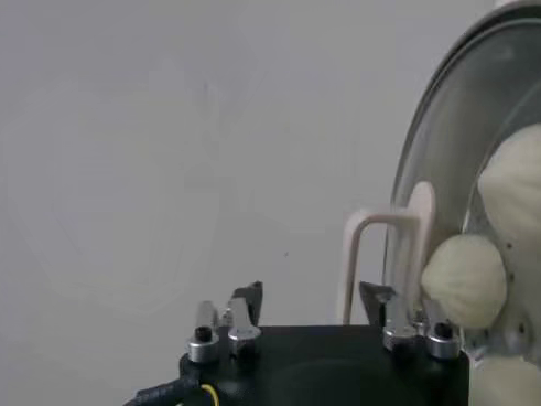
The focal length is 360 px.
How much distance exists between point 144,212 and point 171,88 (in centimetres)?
18.0

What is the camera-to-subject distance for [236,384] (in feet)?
0.439

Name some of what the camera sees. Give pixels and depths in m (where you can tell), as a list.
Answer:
- cover [446, 143]: 0.293 m
- slim white loop handle [388, 266]

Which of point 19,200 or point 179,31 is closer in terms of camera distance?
point 179,31

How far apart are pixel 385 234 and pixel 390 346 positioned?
0.386 m

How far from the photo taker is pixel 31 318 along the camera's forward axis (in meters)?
0.561

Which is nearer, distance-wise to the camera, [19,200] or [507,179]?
[507,179]

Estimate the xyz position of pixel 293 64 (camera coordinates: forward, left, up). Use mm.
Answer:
(504, -33, 192)

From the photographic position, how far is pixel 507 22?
0.189 m

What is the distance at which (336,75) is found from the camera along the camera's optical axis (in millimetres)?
501

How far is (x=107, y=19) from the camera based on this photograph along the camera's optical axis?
0.524m

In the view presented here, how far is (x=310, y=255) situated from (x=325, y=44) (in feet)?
0.972

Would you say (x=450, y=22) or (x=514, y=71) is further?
(x=450, y=22)

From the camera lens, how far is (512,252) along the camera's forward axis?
25.1 centimetres

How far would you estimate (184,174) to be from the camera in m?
0.527

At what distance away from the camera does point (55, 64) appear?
0.534 meters

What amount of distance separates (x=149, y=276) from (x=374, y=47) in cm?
45.7

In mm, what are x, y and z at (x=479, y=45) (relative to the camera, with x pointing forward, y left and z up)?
(216, -130, 97)
